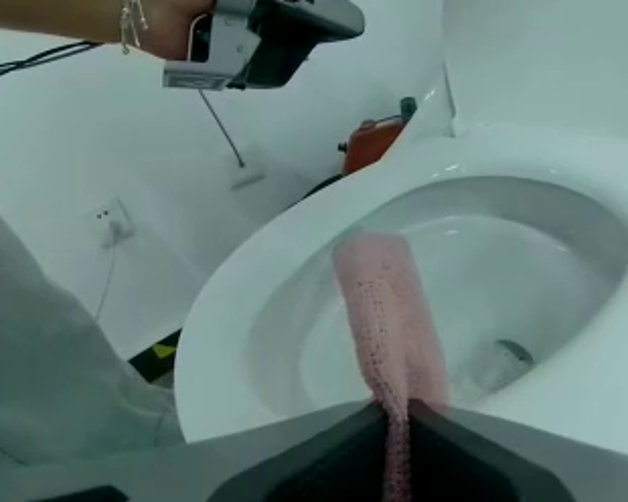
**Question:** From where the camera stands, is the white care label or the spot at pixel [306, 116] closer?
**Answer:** I'd need a view that shows the white care label, and this one doesn't.

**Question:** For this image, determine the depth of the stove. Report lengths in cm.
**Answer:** I can't find the stove in this picture.

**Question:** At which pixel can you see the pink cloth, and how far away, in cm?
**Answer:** [385, 318], 11.1 cm

